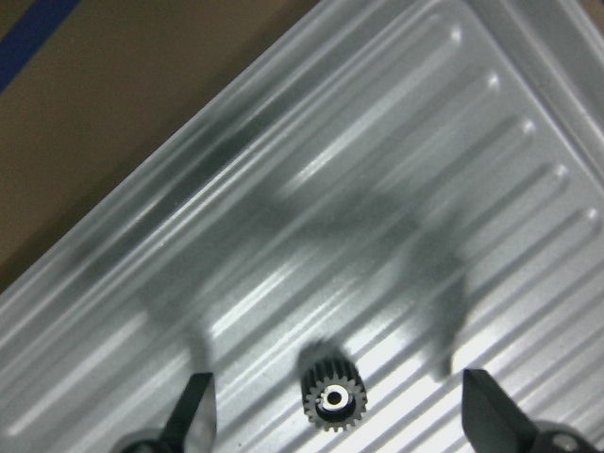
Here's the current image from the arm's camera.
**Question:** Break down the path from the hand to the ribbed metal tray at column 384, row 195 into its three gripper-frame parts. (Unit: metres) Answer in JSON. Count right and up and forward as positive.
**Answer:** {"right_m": 0.014, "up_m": 0.070, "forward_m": -0.011}

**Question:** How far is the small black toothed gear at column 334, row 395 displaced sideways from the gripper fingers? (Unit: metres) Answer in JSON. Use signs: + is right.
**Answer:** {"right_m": -0.002}

